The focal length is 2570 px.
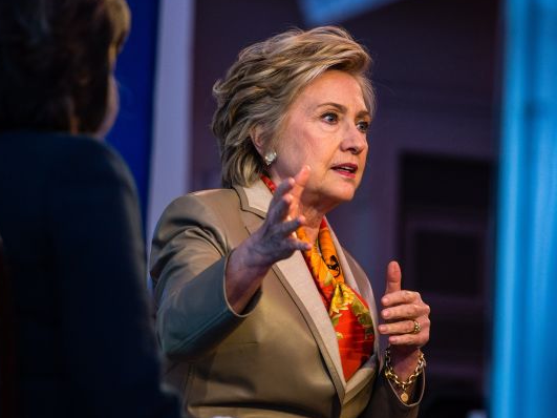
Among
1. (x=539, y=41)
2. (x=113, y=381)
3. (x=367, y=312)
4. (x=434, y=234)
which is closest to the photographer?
(x=113, y=381)

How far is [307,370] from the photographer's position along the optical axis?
4.42 metres

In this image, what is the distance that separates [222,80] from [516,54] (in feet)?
6.30

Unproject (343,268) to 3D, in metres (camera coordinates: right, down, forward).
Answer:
(0.13, 0.12, 5.02)

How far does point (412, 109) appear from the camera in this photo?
15.4 metres

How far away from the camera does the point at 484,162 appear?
52.9 feet

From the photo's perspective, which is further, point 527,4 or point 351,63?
point 527,4

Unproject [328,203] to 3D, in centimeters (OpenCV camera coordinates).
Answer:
(10, -1, 493)

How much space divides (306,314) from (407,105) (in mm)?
10908

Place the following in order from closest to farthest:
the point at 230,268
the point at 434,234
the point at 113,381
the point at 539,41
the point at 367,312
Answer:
the point at 113,381, the point at 230,268, the point at 367,312, the point at 539,41, the point at 434,234

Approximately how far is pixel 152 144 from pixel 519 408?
1.37 meters

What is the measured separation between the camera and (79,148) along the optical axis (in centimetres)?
284

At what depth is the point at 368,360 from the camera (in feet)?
15.6

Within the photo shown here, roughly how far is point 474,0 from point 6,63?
12904mm

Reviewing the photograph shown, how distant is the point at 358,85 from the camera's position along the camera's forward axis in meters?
5.15

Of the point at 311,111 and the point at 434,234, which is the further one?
the point at 434,234

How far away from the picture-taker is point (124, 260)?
2.77 m

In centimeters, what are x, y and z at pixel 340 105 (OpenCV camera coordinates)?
(12, -20, 501)

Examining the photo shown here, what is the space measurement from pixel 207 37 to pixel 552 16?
752 cm

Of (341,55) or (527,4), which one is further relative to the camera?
(527,4)

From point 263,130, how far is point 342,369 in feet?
2.07

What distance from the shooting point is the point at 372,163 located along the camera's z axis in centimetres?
1516

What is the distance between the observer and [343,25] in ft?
49.0
